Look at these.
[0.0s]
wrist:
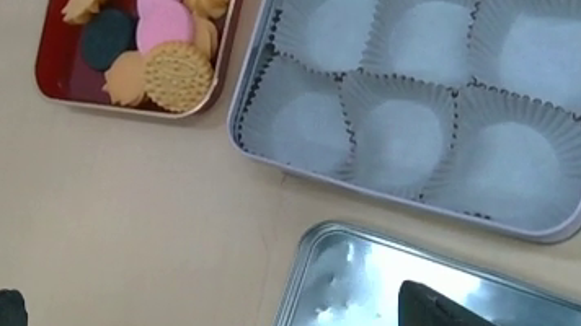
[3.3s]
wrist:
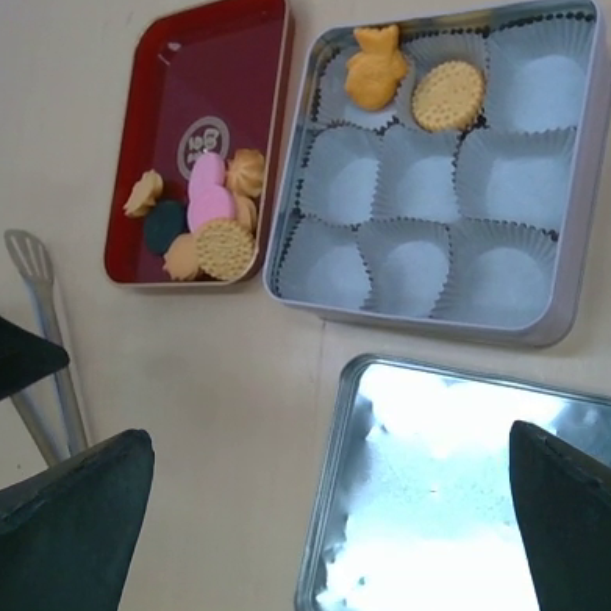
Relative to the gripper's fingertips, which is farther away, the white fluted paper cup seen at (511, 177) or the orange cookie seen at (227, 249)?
the orange cookie

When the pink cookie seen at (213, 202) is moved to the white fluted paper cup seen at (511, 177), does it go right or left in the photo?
right

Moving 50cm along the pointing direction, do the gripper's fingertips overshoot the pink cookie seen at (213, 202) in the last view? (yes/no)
yes

